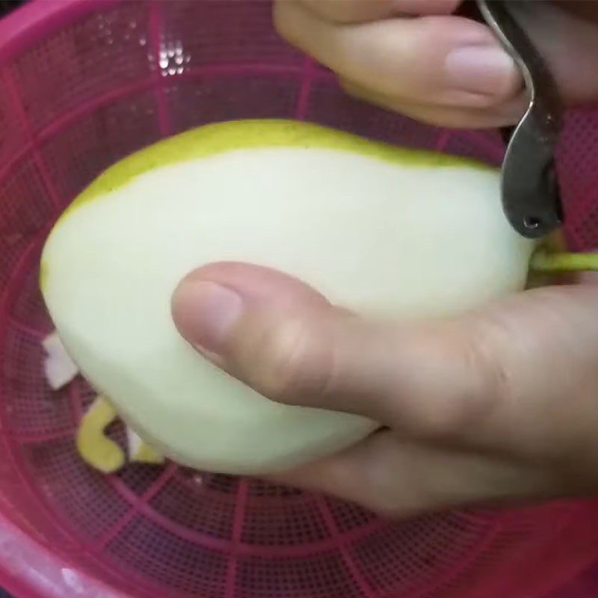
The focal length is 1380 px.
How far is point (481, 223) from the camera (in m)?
0.309
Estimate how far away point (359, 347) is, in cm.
27.6
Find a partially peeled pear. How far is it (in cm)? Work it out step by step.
Location: (276, 225)
Opposite edges: (60, 333), (497, 199)
Span in pixels = √((497 - 60)² + (333 - 199)²) = 457 px
Actual span ≈ 10.3 cm
Depth = focal length × actual span / span in pixels = 1380 × 10.3 / 457 = 31.1 cm
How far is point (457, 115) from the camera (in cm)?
32.0
